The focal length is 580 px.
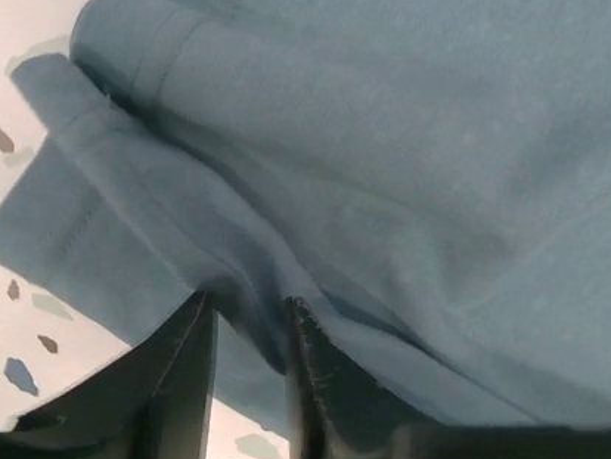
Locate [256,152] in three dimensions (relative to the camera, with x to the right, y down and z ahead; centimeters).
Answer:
(-1.3, -2.1, 15.3)

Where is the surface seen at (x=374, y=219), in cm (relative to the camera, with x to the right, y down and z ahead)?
(2.0, -0.3, 16.7)

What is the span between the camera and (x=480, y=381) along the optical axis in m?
0.182

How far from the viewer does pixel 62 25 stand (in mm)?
159

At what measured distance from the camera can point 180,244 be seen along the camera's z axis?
0.492 ft

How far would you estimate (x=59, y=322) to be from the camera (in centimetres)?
18.9

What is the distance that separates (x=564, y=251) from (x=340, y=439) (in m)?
0.134

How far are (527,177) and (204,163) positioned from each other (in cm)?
8.5

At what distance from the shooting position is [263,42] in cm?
13.7

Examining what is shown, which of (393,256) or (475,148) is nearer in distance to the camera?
(475,148)

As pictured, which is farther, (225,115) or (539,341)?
(539,341)

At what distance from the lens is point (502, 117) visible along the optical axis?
0.149 m

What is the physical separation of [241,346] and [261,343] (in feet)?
0.042

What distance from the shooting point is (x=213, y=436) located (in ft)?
0.654

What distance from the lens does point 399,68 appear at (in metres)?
0.159

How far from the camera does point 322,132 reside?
13.9 cm

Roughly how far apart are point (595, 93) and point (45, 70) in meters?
0.146

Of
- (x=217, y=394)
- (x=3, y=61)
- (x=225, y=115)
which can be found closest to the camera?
(x=225, y=115)

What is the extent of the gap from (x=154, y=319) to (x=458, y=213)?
94mm

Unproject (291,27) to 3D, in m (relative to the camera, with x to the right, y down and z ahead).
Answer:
(-0.004, -0.056, 0.157)

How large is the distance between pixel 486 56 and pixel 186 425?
120mm

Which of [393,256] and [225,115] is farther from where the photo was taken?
[393,256]

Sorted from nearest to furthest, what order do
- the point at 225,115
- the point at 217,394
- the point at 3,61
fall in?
the point at 225,115
the point at 3,61
the point at 217,394
